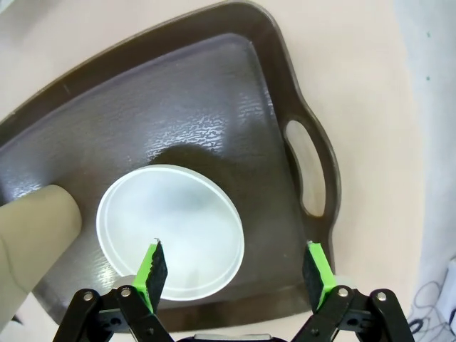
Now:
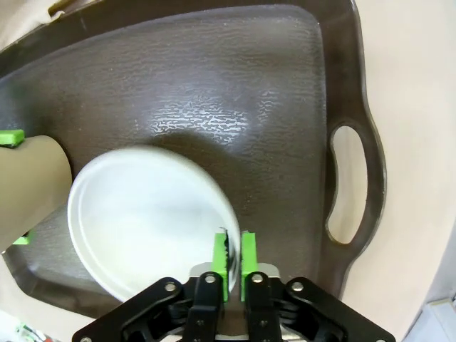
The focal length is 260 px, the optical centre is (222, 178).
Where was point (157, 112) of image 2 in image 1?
[144, 146]
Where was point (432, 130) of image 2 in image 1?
[373, 99]
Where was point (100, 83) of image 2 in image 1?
[92, 132]
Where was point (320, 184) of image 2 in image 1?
[286, 170]
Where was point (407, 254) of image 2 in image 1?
[386, 211]
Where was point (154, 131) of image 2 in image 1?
[145, 161]
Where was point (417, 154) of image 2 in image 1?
[365, 124]
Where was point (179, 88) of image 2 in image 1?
[156, 123]
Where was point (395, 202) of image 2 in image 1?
[357, 169]
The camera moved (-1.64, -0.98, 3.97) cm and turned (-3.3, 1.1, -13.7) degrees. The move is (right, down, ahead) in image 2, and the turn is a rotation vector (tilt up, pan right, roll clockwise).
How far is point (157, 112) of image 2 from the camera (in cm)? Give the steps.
Match in image 1: (144, 146)
Lens distortion: small
Corrected for the turn = (144, 146) rotated by (3.3, -1.1, 13.7) degrees = (149, 112)
Disparity in x = 149 - 157 = -8 px, too small to triangulate
Depth ≈ 17.4 cm
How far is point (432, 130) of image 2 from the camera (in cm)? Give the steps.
Match in image 1: (373, 99)
Lens distortion: too large to triangulate
Depth ≈ 13.6 cm
